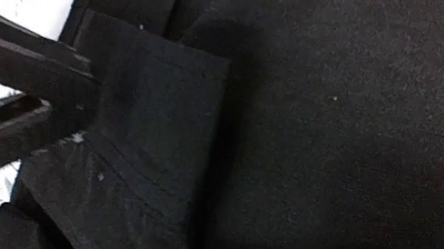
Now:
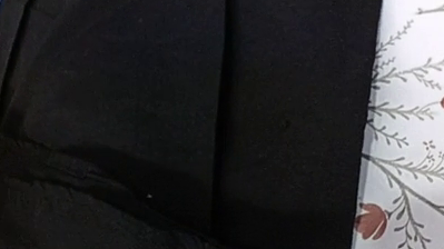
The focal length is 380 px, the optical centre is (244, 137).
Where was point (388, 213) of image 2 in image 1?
out of view
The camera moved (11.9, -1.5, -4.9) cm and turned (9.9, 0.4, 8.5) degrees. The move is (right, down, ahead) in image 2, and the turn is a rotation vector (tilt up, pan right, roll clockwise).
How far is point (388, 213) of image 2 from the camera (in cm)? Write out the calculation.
Match in image 1: out of view, so can't triangulate
Estimated depth ≈ 11.4 cm
